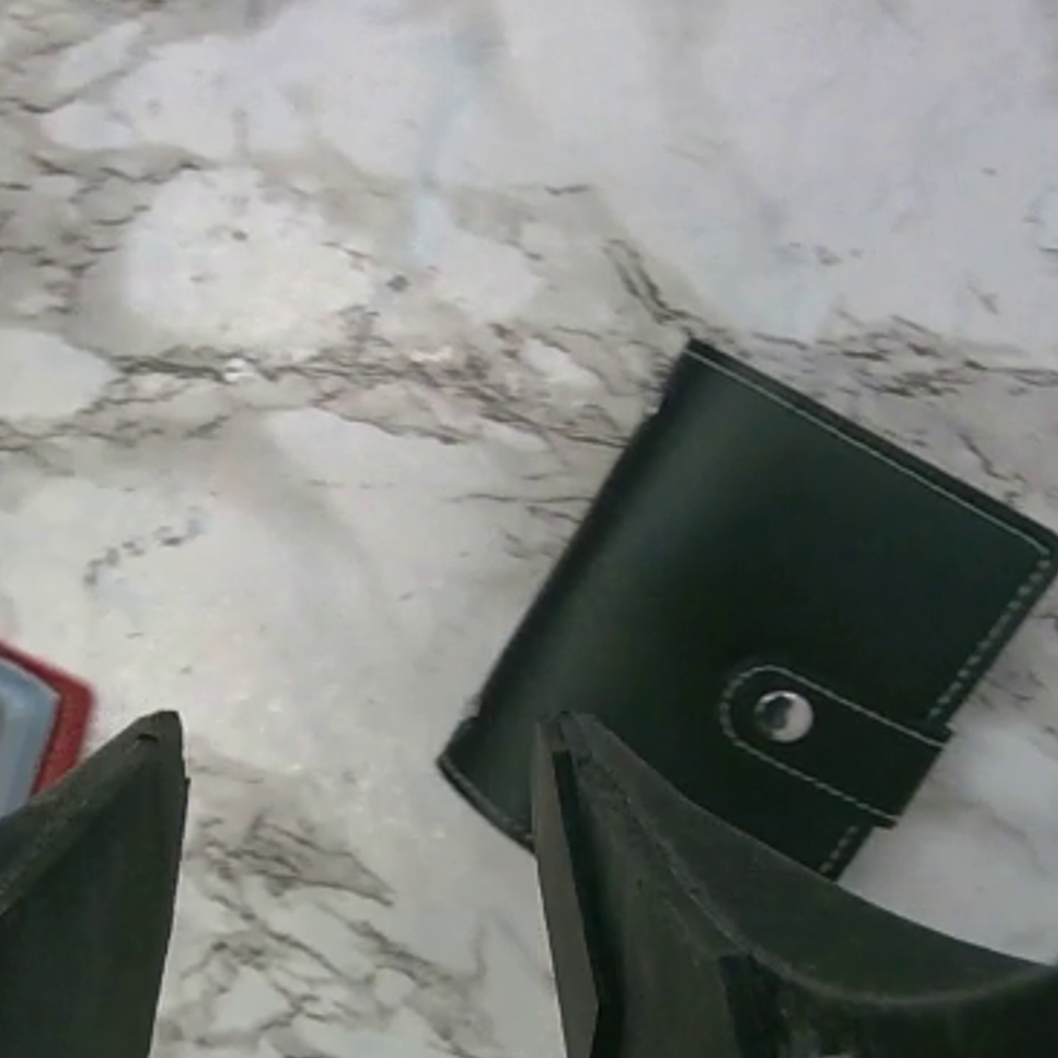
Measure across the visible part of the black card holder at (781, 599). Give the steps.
Physical size: about 7.9 cm
Edge pixels: (565, 554), (927, 771)
Apparent size = sqrt((927 - 565)^2 + (771 - 554)^2) = 422 px
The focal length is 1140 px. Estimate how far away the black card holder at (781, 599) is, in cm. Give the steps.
Distance from the camera = focal length * physical size / apparent size = 1140 * 7.9 / 422 = 21.3 cm
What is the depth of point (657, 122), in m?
0.235
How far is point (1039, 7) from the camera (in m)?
0.209
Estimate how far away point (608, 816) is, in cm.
10.6
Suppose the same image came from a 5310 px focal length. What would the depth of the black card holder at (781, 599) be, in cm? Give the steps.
Distance from the camera = focal length * physical size / apparent size = 5310 * 7.9 / 422 = 99.4 cm
